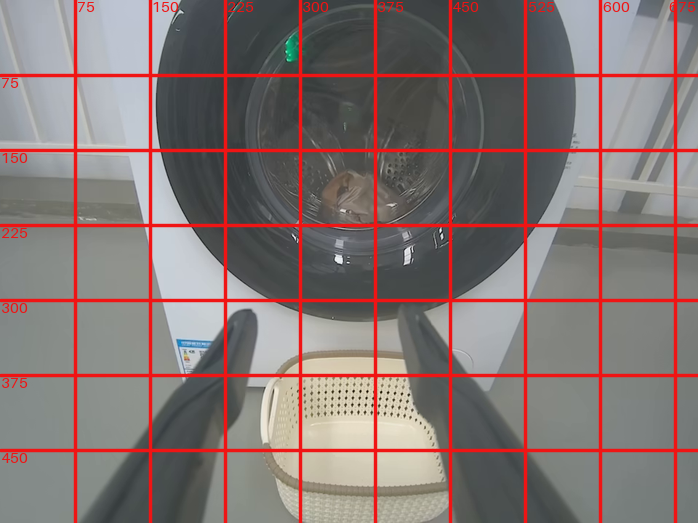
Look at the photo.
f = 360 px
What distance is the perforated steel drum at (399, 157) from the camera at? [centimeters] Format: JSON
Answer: {"estimate_cm": 50.6}
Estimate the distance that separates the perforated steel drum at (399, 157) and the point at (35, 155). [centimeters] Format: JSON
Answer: {"estimate_cm": 135.9}
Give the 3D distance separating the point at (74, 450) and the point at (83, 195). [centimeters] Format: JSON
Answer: {"estimate_cm": 93.3}
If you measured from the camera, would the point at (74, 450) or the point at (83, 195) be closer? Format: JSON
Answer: {"estimate": "point at (74, 450)"}
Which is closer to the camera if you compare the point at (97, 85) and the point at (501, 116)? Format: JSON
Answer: {"estimate": "point at (501, 116)"}
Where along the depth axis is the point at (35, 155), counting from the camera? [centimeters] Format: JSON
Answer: {"estimate_cm": 116.8}
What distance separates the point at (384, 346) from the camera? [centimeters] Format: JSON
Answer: {"estimate_cm": 59.6}
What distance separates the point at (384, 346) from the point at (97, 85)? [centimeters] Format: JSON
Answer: {"estimate_cm": 113.2}
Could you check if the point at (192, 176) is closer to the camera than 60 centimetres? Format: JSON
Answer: {"estimate": true}
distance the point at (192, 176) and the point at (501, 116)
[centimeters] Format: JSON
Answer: {"estimate_cm": 35.9}
